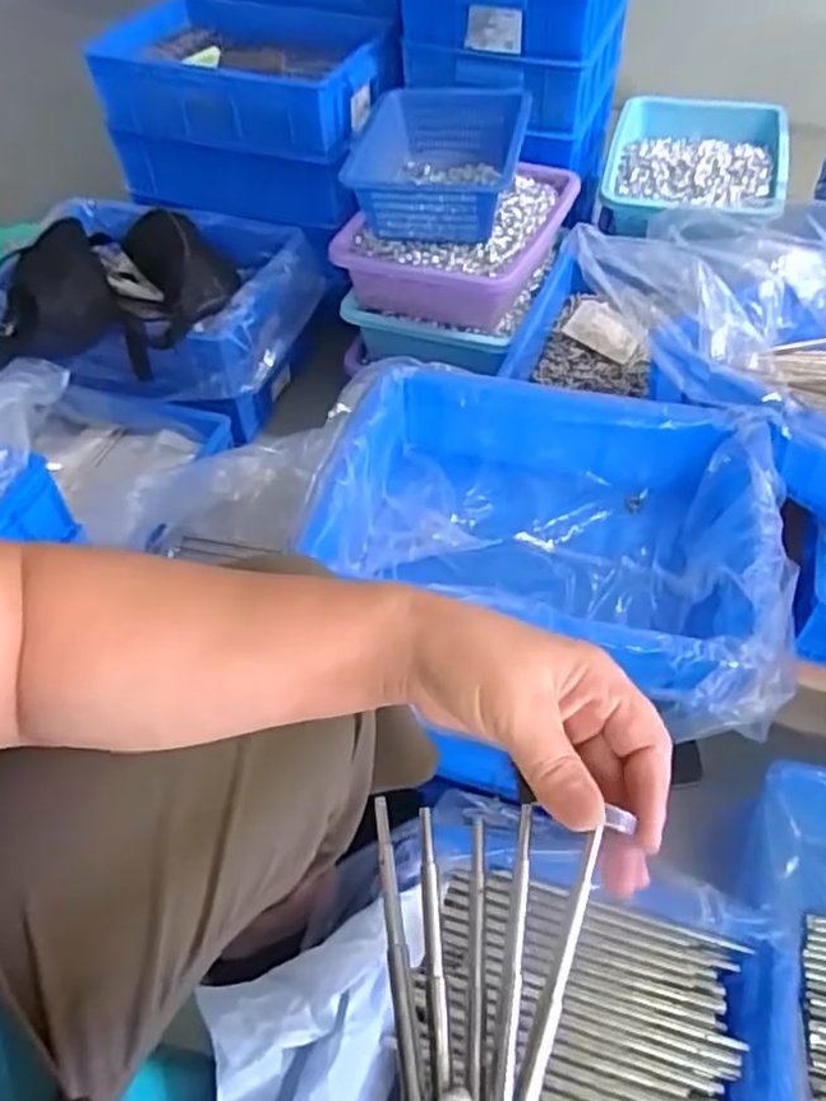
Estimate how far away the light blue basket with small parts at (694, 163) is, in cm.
130.7
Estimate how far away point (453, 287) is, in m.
1.128
